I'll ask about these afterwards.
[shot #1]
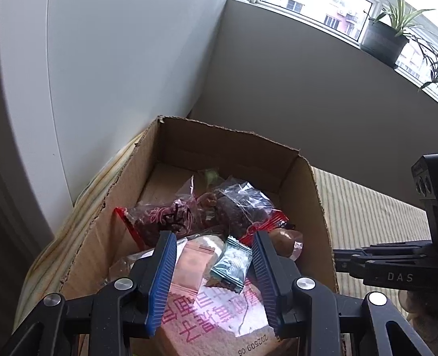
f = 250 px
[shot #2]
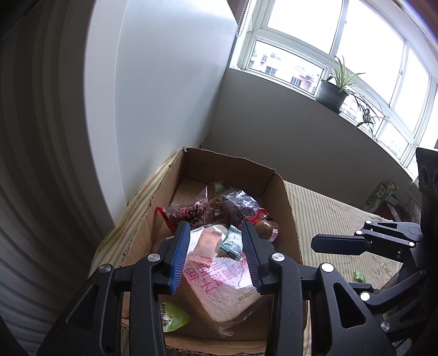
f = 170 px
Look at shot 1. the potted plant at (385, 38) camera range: 517 millimetres
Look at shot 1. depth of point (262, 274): 93 millimetres
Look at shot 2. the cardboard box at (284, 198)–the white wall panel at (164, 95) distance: 229 millimetres
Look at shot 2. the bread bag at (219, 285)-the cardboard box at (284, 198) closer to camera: the bread bag
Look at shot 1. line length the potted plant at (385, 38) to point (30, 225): 869 millimetres
